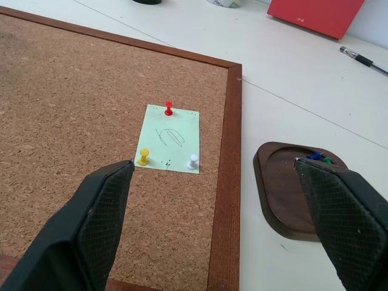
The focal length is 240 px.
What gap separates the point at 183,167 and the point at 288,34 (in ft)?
1.382

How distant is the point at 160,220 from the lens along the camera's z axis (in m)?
0.150

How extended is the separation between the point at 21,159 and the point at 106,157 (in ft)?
0.181

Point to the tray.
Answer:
[285,191]

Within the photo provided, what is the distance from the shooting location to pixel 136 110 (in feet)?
0.713

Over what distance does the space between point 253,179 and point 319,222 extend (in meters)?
0.116

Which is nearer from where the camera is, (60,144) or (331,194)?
(331,194)

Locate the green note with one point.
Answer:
(172,139)

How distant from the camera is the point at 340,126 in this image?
28.1 cm

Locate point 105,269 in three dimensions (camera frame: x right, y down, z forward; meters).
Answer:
(-0.026, 0.037, 0.071)

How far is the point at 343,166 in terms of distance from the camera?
0.218 m

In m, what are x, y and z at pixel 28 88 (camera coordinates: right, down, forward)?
(-0.145, -0.051, 0.211)

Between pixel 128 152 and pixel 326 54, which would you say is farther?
pixel 326 54

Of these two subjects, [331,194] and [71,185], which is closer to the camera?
[331,194]

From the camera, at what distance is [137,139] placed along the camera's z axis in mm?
193

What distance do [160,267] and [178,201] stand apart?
0.144ft

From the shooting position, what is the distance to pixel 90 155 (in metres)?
0.174

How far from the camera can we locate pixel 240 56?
0.360 meters

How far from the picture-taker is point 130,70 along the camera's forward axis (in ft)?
0.851
